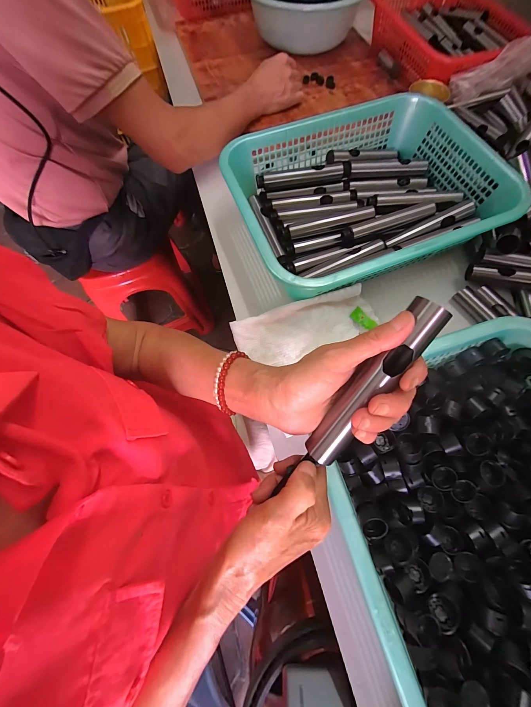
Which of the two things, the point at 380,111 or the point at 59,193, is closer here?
the point at 380,111

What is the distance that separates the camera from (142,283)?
2.711ft

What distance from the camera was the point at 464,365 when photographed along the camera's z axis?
12.01 inches

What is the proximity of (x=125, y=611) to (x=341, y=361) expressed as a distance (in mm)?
205

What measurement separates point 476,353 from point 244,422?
35.4cm

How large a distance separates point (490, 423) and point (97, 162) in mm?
746

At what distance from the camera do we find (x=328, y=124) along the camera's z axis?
0.43 m

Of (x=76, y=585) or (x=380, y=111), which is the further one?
(x=380, y=111)

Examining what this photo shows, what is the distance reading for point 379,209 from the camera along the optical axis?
44.3 centimetres

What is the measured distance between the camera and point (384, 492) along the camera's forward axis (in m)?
0.29

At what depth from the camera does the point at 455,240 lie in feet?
1.10

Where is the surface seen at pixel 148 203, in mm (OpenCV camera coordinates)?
(-264, -345, 605)

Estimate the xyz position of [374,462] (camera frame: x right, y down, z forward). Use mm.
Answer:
(117, 115, 285)

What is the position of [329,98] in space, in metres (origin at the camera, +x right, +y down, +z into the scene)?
(0.154, -0.609, 0.610)

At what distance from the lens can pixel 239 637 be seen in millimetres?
836

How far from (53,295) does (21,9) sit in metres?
0.38

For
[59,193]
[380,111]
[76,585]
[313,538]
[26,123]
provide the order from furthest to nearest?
[59,193], [380,111], [26,123], [313,538], [76,585]

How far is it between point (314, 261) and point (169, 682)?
1.519ft

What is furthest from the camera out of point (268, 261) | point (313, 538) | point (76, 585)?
point (268, 261)

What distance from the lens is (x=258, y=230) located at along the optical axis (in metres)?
0.35

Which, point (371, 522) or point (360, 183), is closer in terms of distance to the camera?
point (371, 522)

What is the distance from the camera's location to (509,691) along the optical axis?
0.772ft

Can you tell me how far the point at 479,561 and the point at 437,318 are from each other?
0.914ft
